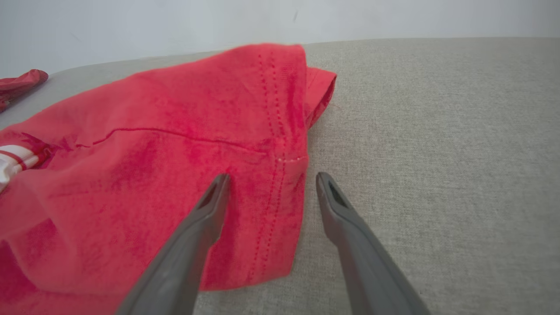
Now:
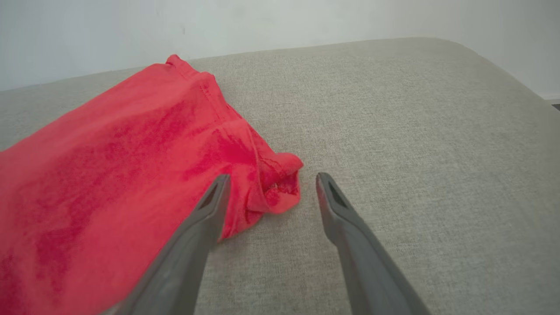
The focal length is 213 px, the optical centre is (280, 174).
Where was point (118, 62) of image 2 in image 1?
[228, 46]
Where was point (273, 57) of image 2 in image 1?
[415, 43]
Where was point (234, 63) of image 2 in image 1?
[370, 47]
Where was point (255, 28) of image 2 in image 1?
[373, 15]
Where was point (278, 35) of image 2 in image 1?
[396, 23]
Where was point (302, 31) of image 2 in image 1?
[427, 20]
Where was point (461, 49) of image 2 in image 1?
out of view
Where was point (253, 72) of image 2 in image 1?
[397, 57]
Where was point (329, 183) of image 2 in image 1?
on the gripper
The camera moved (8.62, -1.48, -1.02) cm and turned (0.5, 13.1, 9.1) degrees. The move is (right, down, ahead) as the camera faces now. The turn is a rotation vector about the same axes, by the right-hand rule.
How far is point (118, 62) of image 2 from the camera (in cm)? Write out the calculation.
In image 1: (228, 46)
Lens distortion: too large to triangulate
Depth ≈ 46.1 cm
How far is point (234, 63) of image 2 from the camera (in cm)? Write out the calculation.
In image 1: (370, 47)
Lens distortion: small
Without the rotation = (370, 47) rotated by (-0.5, -13.1, -9.1) degrees = (297, 48)
Parallax in x = 297 − 234 = 63 px
Pixels from centre = 297 − 280 = 17 px
Depth = (focal length × move right − pixels from centre × move ahead) / parallax = (213 × 8.62 − 17 × (-1.02)) / 63 = (1836.06 − (-17.34)) / 63 = 1853.4 / 63 = 29.4 cm
